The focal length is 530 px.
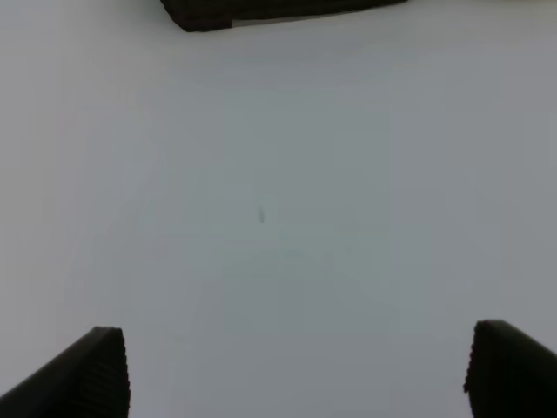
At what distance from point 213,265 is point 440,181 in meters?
0.19

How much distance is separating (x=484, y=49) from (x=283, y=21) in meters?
0.18

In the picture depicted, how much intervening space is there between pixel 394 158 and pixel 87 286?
0.25 meters

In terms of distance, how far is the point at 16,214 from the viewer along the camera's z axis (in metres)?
0.39

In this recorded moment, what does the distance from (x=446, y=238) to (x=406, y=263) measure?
0.128 feet

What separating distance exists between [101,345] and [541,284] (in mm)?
351

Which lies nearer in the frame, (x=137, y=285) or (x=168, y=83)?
(x=137, y=285)

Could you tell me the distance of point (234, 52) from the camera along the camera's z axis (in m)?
0.47

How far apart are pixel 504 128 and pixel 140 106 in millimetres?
302

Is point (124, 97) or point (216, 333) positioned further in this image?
point (124, 97)

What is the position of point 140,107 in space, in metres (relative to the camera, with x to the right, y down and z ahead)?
(-0.118, -0.086, 0.438)

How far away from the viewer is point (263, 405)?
33.2 centimetres

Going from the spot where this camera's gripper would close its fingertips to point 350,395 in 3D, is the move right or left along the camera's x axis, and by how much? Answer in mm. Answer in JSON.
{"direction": "right", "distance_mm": 39}

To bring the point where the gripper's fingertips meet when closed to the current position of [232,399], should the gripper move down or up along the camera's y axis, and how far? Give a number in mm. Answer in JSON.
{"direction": "down", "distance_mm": 87}

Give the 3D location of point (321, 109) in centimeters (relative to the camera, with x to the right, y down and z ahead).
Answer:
(3.2, -8.7, 44.5)

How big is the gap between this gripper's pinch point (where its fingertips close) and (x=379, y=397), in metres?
0.24

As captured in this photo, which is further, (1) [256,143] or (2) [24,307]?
(1) [256,143]

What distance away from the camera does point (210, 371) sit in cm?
34.0

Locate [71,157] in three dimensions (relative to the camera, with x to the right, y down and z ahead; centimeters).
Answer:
(-16.4, -4.3, 41.2)

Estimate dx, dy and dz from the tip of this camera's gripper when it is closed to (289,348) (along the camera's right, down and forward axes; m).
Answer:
(0.001, 0.060, 0.225)

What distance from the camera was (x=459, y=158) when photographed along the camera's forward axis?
42.7cm

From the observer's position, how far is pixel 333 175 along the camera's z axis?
0.41m

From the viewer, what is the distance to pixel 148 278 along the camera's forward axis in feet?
1.21

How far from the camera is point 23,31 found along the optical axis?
18.50 inches

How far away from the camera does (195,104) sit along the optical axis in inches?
17.38
